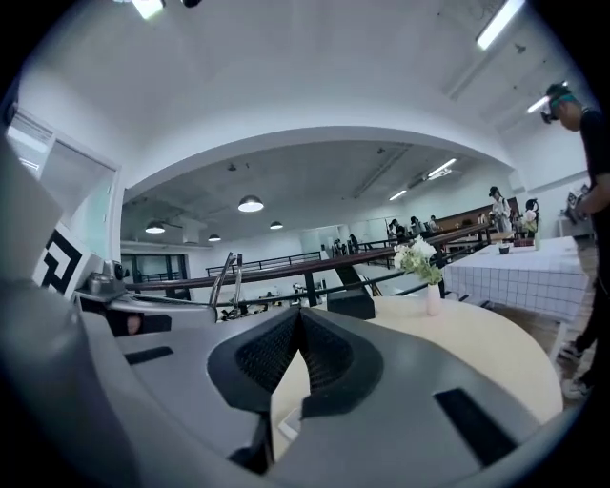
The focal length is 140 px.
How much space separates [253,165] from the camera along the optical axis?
306.2cm

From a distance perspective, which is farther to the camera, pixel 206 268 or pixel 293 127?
pixel 206 268

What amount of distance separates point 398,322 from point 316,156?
3.56m

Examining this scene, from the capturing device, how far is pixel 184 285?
0.96 m

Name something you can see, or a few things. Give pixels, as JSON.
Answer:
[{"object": "glasses", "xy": [226, 273]}]

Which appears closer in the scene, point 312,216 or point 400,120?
point 400,120

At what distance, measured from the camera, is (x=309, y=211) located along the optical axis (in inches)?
203.01

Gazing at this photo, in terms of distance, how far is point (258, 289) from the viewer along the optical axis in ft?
15.91

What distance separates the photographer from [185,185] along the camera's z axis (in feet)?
9.89

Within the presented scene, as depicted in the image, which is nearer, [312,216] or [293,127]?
[293,127]

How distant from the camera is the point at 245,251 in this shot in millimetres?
5158

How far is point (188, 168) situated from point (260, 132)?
2.677 feet

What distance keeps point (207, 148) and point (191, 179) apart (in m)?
2.79

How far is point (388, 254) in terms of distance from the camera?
101.2 centimetres

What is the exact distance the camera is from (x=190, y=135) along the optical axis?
3.326 feet

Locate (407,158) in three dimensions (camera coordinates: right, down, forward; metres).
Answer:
(2.932, -2.275, 3.210)

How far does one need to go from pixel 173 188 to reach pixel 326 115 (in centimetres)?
411.1

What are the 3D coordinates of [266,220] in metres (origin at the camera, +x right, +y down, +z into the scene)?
(-1.341, -0.698, 5.166)
